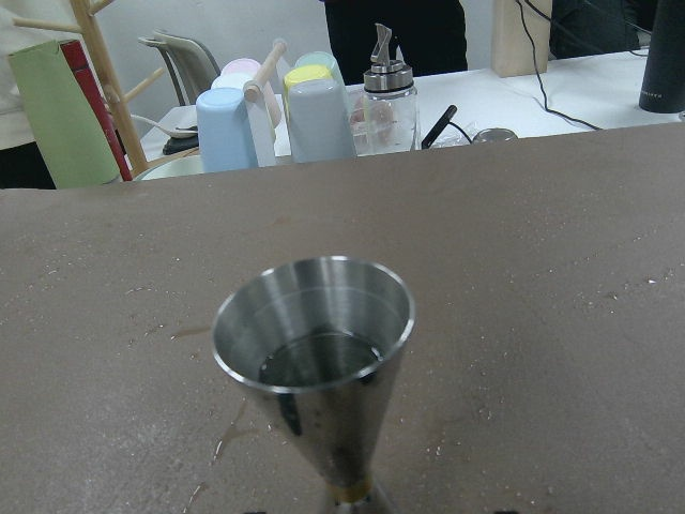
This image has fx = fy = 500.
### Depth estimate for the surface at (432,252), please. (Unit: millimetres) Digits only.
337

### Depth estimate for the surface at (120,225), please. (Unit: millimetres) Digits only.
429

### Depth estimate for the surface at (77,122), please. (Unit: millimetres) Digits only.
528

